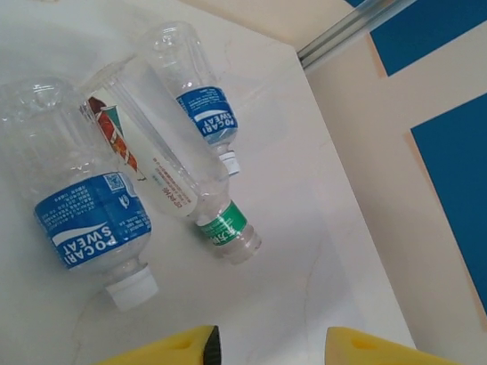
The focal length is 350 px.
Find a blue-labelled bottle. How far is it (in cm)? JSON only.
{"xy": [90, 213], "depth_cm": 21.5}
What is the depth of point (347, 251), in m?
0.585
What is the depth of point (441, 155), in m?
0.653
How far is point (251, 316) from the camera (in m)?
0.371
